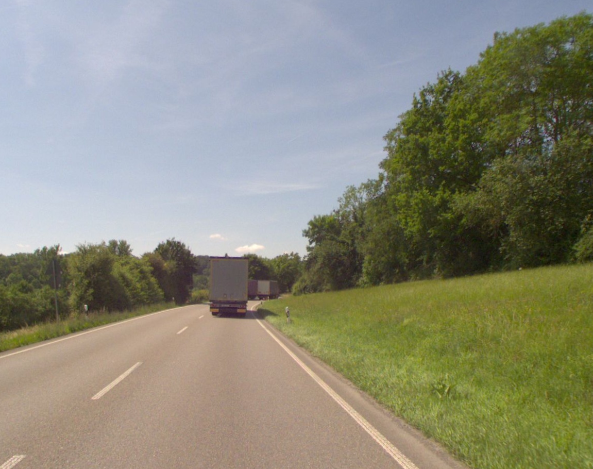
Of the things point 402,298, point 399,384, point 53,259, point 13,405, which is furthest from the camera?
point 402,298

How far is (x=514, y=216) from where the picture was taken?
1360 inches

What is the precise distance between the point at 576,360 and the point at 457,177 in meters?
38.3

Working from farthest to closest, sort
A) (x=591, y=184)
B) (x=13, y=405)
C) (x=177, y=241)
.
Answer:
(x=177, y=241) > (x=591, y=184) > (x=13, y=405)

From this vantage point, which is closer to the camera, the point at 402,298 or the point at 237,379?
the point at 237,379

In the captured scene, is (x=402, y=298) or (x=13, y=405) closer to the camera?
(x=13, y=405)

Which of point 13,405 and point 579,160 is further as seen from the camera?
point 579,160

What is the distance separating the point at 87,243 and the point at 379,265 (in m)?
41.2

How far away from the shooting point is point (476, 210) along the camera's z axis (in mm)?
36657

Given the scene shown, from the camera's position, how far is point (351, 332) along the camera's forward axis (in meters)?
16.7

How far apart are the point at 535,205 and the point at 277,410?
106 feet

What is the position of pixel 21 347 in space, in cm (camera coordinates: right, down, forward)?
(-805, 321, 1331)

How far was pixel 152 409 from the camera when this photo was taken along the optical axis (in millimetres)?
6255

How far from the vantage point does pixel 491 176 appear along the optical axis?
121ft

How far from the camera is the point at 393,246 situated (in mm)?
56911

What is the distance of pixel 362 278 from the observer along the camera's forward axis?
67.2 metres

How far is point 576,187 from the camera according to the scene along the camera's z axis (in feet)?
111

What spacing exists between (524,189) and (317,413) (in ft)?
114

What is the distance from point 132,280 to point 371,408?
3726 cm

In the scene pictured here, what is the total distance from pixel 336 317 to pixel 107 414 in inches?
775

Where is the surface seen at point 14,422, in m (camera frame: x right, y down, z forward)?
(-3.35, 2.19, 5.30)

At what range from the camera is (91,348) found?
43.1 feet

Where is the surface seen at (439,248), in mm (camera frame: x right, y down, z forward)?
(12395, 1513, 47614)
